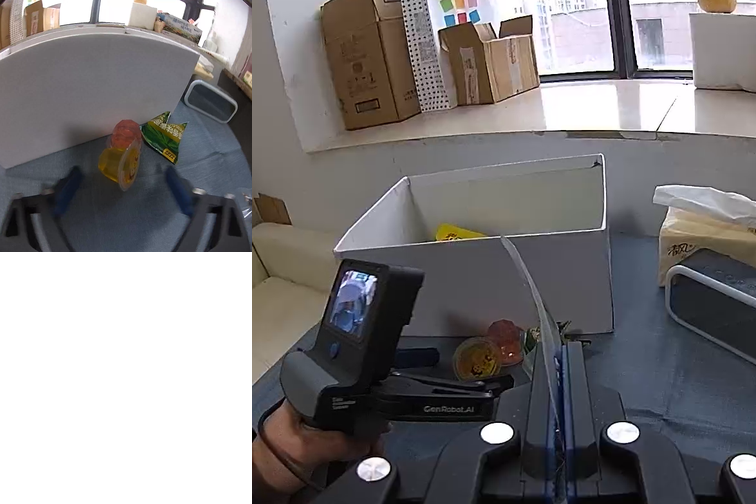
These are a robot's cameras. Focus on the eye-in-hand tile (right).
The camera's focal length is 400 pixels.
Tell me how far into the scene the point at x=625, y=443 sits, measured from the camera.
Answer: 7.3 centimeters
the point at x=321, y=213 further from lens than the point at x=359, y=383
Yes or no?
Answer: Yes
Between the point at x=517, y=308 and the point at x=264, y=196, what's closest to the camera?
Answer: The point at x=517, y=308
Depth comparison between the point at x=553, y=218 and the point at x=400, y=286: which is farther?
Answer: The point at x=553, y=218
Based on this photo, what's the distance between the point at x=400, y=286 and the point at x=625, y=443?
Answer: 20.2 centimeters
